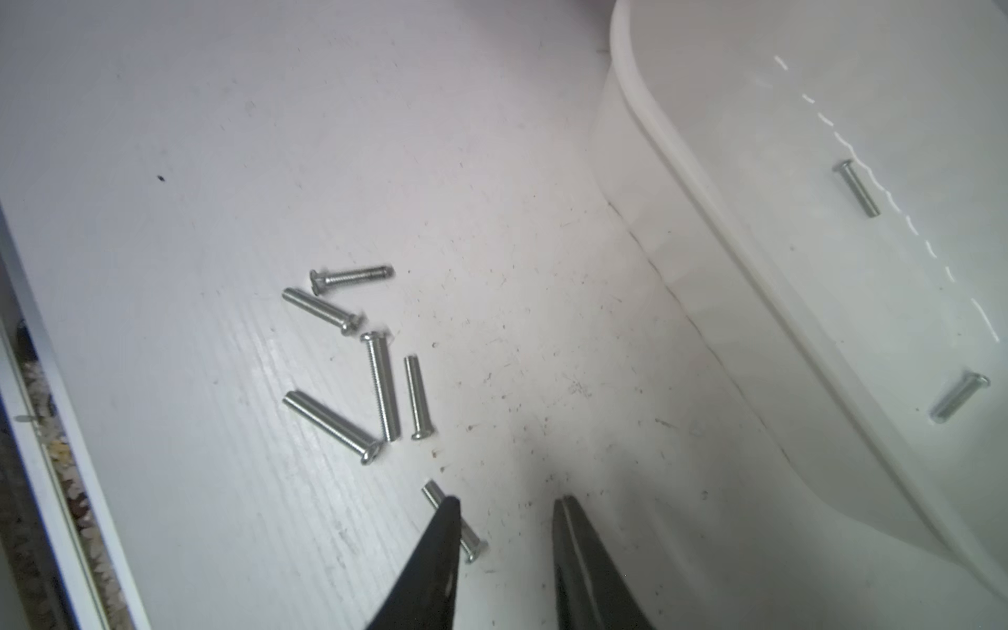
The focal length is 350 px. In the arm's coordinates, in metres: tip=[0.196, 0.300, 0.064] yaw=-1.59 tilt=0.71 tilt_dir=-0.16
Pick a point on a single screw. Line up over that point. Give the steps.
Single screw: pixel (470, 541)
Where the gripper would land: (489, 474)
Error right in the picture ≈ -0.008 m
Error up in the picture ≈ -0.024 m
Picture right, in the arm's axes = (cos(yaw), sin(yaw)) = (cos(-1.59), sin(-1.59)) = (-0.019, -1.000)
Picture up, in the arm's axes = (-sin(yaw), cos(yaw)) = (1.000, -0.019)
Move = error right * picture right + error up * picture up = -0.008 * (-0.019, -1.000) + (-0.024) * (1.000, -0.019) = (-0.024, 0.008) m
New position = tip + move = (0.196, 0.300) + (-0.024, 0.008) = (0.172, 0.308) m
Length of the move = sqrt((-0.024)^2 + 0.008^2) = 0.025 m
Lined up before moving (within 0.02 m)? 0.025 >= 0.02, so no
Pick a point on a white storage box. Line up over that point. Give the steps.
White storage box: pixel (681, 163)
Where the gripper would land: (489, 474)
Error right in the picture ≈ 0.052 m
Error up in the picture ≈ 0.096 m
Picture right, in the arm's axes = (cos(yaw), sin(yaw)) = (cos(-1.59), sin(-1.59)) = (-0.019, -1.000)
Picture up, in the arm's axes = (-sin(yaw), cos(yaw)) = (1.000, -0.019)
Move = error right * picture right + error up * picture up = 0.052 * (-0.019, -1.000) + 0.096 * (1.000, -0.019) = (0.095, -0.054) m
New position = tip + move = (0.196, 0.300) + (0.095, -0.054) = (0.291, 0.246) m
Length of the move = sqrt(0.095^2 + (-0.054)^2) = 0.109 m
Lined up before moving (within 0.02 m)? 0.109 >= 0.02, so no
